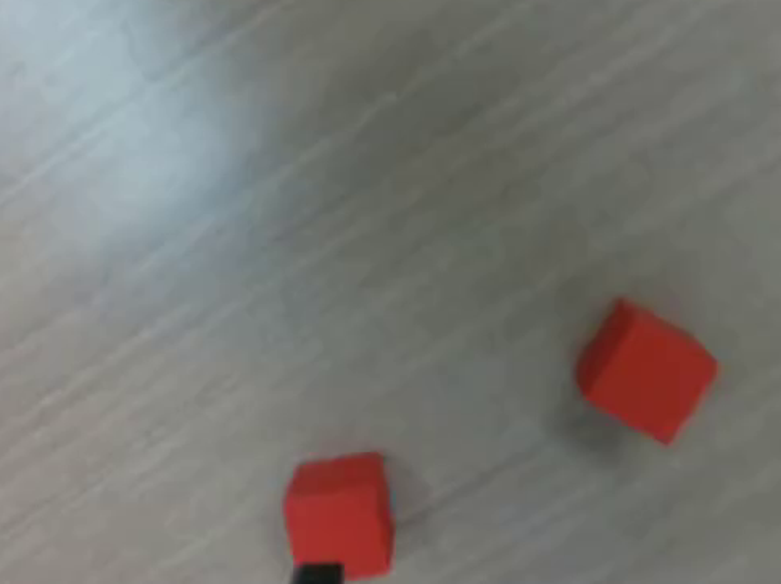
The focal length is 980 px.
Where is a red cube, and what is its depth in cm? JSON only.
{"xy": [641, 370], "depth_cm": 25.3}
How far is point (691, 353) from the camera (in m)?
0.252
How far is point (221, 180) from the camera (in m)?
0.276
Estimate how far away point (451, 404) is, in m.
0.284
